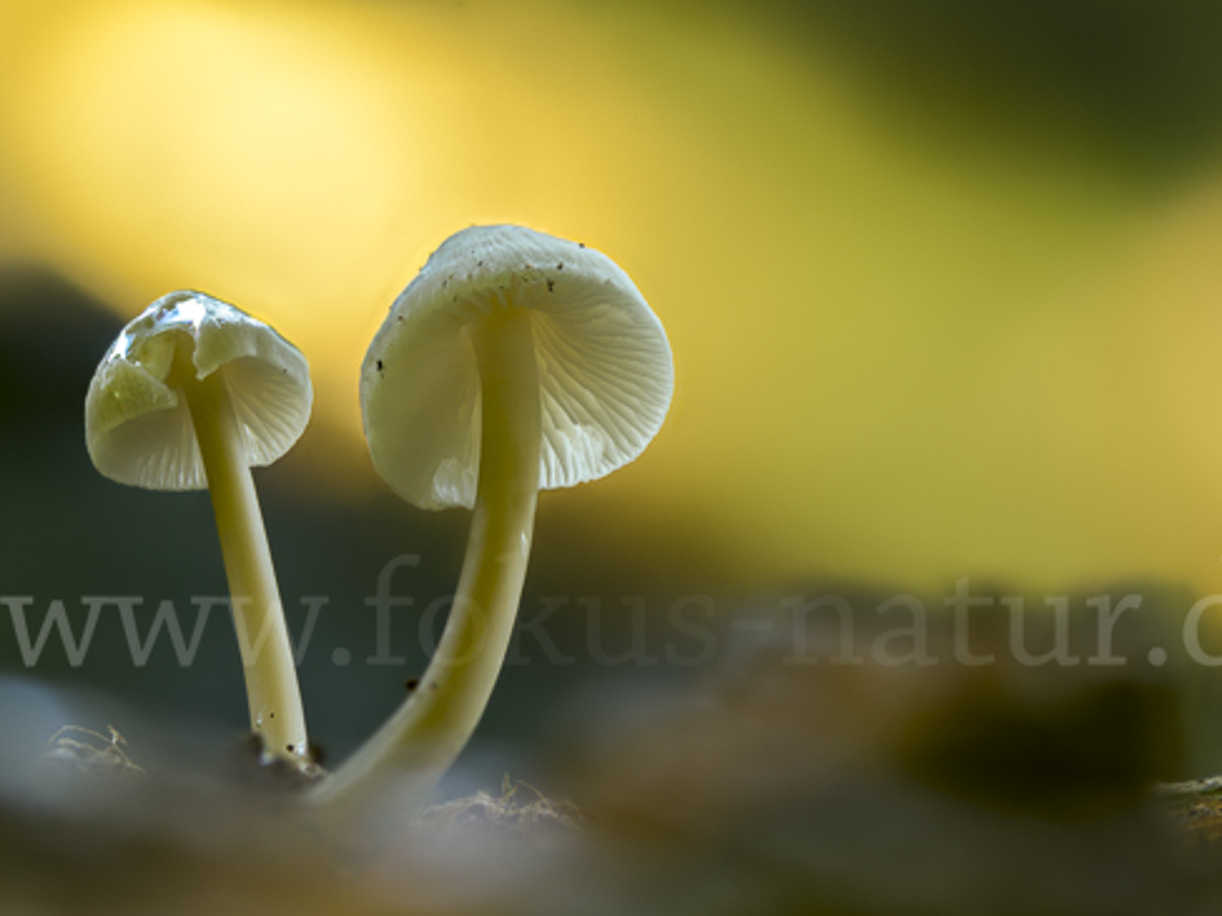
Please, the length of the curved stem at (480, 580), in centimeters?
3.3 cm
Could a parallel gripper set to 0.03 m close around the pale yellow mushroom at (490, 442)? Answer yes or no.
Yes
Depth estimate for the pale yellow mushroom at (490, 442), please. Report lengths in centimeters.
6.8 cm
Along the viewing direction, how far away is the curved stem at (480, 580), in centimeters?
6.4 cm
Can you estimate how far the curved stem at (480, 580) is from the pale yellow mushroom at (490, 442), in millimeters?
10 mm
